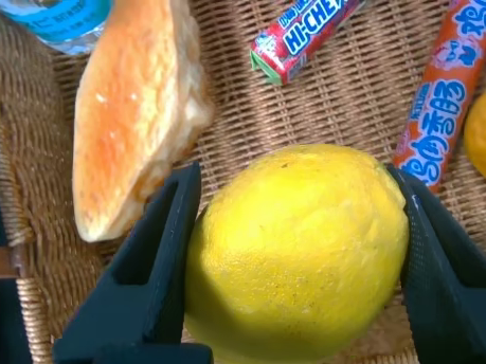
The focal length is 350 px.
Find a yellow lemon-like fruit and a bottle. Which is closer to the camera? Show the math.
Yellow lemon-like fruit: pixel (298, 249), depth ≈ 9.0 cm
Bottle: pixel (67, 21), depth ≈ 19.8 cm
Compare the depths: 9.0 < 19.8
Closer to the camera: yellow lemon-like fruit
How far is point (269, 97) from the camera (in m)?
0.23
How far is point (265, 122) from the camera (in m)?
0.23
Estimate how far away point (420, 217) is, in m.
0.10
